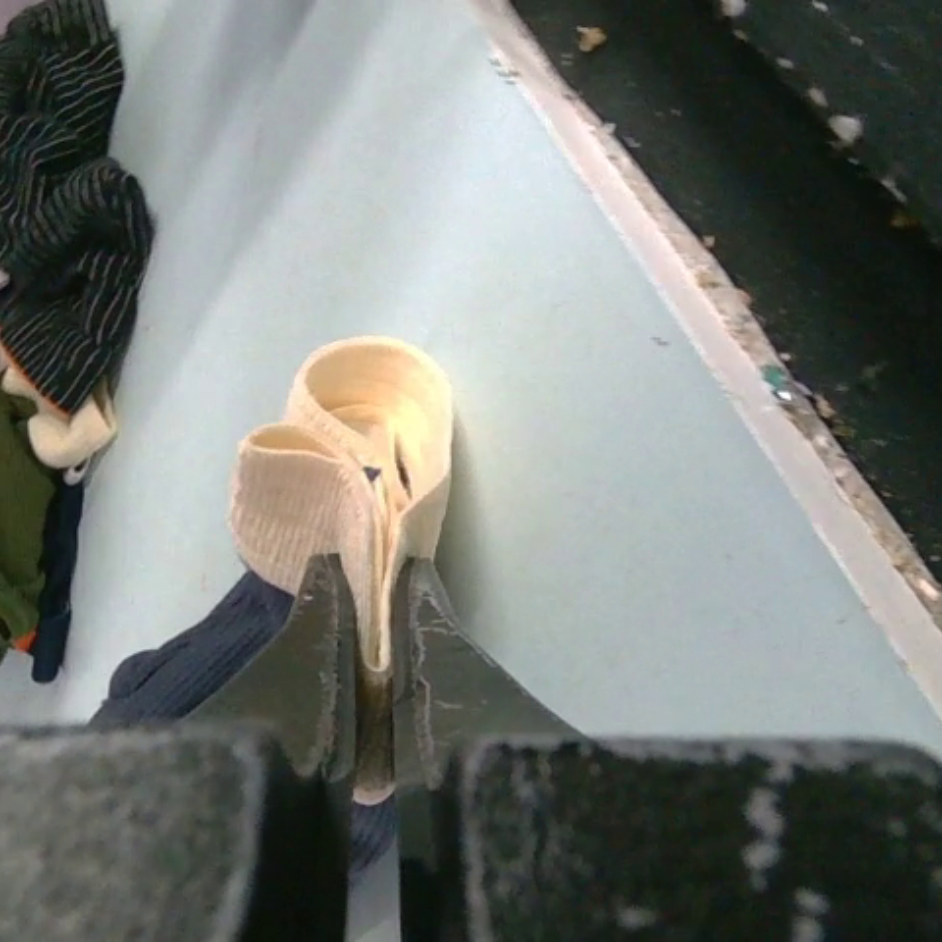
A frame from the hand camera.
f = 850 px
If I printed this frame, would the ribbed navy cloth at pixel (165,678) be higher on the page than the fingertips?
no
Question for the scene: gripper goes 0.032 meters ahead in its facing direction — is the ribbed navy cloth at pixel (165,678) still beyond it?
no
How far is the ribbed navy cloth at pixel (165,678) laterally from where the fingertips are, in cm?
left: 5.5
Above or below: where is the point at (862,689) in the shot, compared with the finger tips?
below
